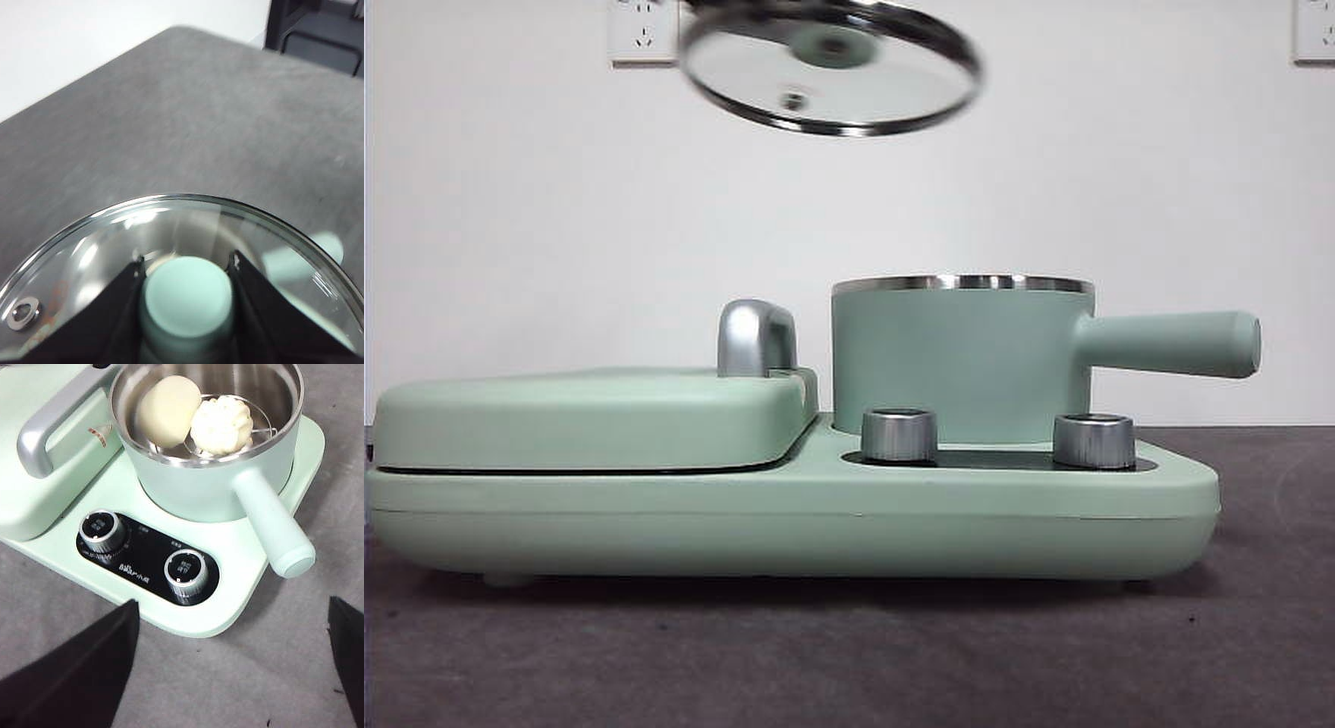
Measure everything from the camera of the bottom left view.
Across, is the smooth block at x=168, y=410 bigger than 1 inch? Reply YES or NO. YES.
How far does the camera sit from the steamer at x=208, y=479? 11.6 inches.
